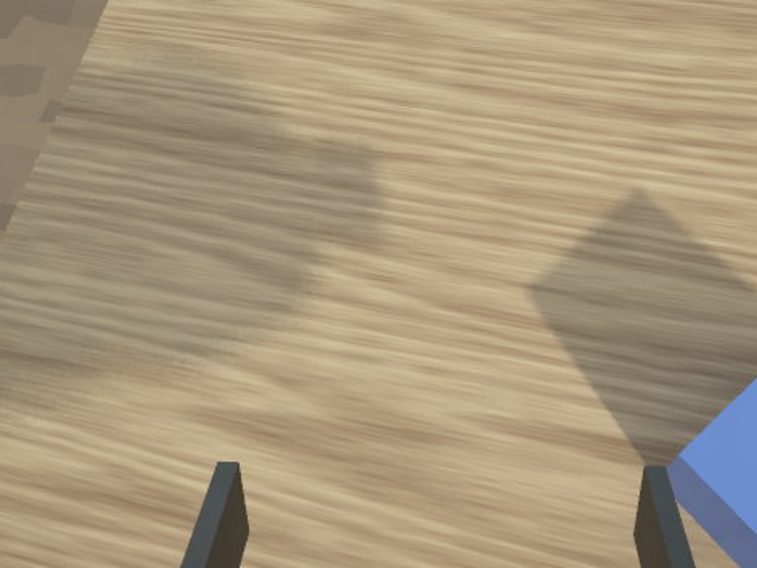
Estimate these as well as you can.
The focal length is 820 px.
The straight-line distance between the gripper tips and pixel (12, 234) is 10.9 inches.
